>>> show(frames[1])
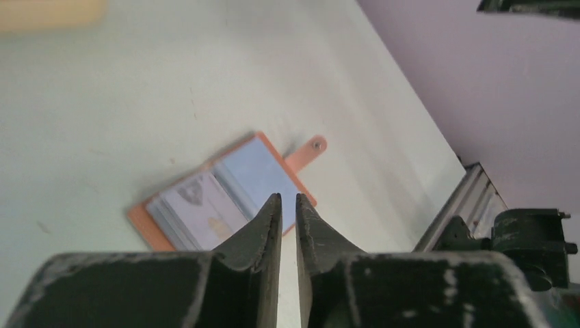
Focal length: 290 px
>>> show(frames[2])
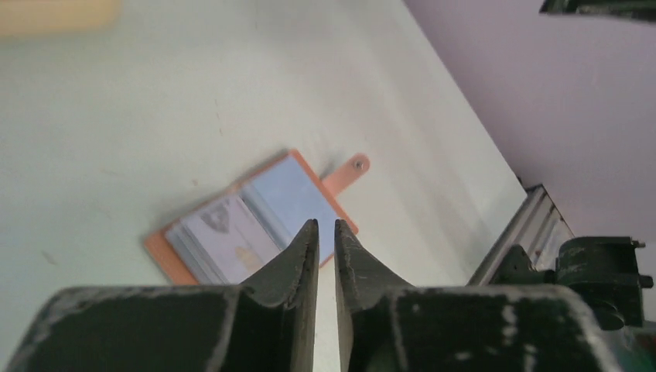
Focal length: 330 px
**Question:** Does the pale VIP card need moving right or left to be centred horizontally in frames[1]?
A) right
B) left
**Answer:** A)

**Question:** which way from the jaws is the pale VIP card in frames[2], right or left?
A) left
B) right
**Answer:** A)

